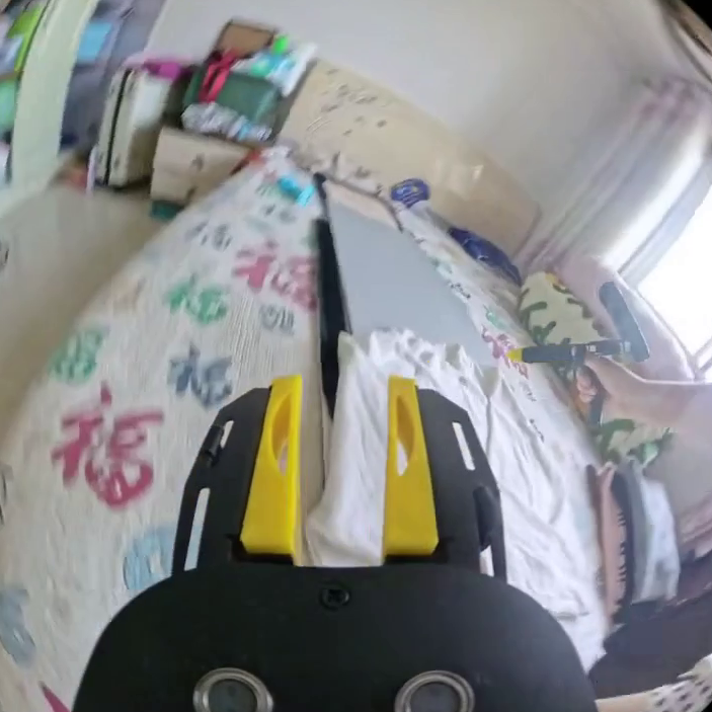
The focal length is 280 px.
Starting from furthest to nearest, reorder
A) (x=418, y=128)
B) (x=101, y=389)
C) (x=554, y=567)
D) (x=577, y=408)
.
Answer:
(x=418, y=128) → (x=577, y=408) → (x=554, y=567) → (x=101, y=389)

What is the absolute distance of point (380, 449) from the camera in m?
0.338

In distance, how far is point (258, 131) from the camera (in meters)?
1.080

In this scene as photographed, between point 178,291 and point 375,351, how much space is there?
315mm

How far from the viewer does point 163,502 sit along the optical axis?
193 millimetres

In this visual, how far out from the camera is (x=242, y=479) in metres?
0.072

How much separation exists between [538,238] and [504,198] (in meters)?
0.379

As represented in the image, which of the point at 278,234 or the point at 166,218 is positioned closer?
the point at 278,234

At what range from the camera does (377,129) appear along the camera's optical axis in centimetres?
135.3

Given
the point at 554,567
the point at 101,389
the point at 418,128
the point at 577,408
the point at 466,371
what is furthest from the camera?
the point at 418,128

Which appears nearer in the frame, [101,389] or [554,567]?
[101,389]

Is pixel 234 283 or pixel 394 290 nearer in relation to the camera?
pixel 234 283

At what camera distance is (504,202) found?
176.2 cm

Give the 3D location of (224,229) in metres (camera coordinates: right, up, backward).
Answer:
(-0.273, 0.270, -0.533)

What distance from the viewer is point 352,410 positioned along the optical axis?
0.358 meters

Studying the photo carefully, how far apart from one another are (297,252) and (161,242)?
28.2 cm

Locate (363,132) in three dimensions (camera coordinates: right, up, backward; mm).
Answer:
(56, 1271, -1349)

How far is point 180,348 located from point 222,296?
124 millimetres

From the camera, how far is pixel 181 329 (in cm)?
32.4

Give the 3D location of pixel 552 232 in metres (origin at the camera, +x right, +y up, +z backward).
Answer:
(1.381, 0.879, -1.646)

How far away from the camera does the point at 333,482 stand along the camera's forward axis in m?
0.277

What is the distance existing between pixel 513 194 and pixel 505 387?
1.866m

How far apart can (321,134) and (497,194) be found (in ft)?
4.138
